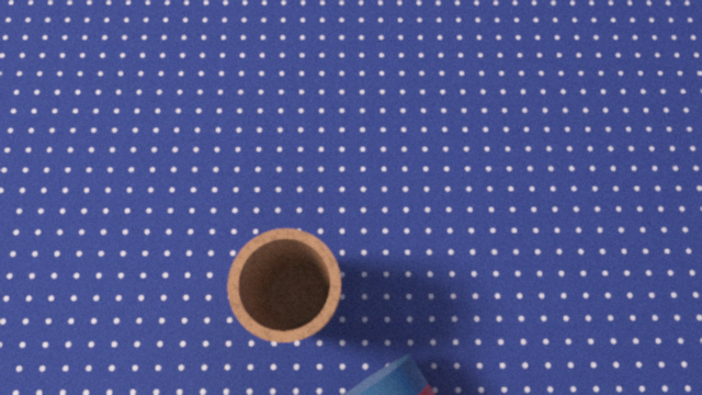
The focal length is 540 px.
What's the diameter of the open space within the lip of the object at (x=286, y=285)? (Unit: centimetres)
3.9cm
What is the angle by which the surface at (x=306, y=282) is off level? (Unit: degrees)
0°
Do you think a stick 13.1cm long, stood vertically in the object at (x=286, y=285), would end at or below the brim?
no
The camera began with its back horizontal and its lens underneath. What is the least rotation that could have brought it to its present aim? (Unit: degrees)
14°
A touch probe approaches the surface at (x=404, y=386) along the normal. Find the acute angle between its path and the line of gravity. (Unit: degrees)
32°
